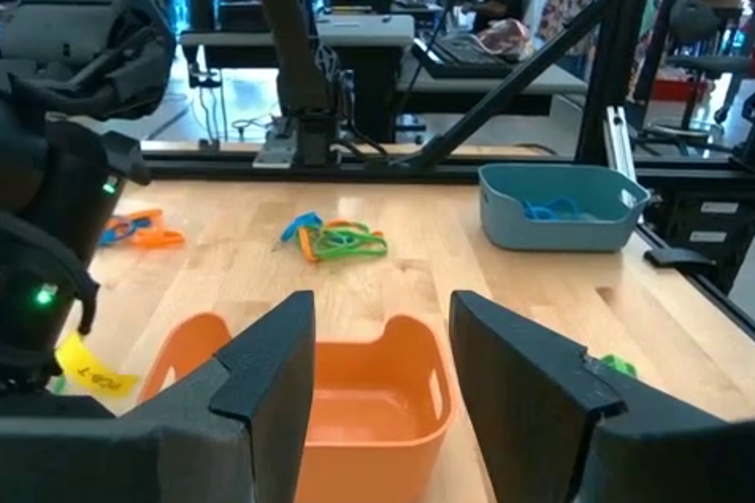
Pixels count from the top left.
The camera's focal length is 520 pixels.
**Question:** What's the along-axis gap between the gripper tips and the orange basket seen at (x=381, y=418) in centimeters? A rough figure will do. Number only.
**Answer:** 16

**Question:** What's the gripper-frame vertical offset between the gripper's line and the orange basket in centimeters? A rough figure will do.
**Answer:** 16 down

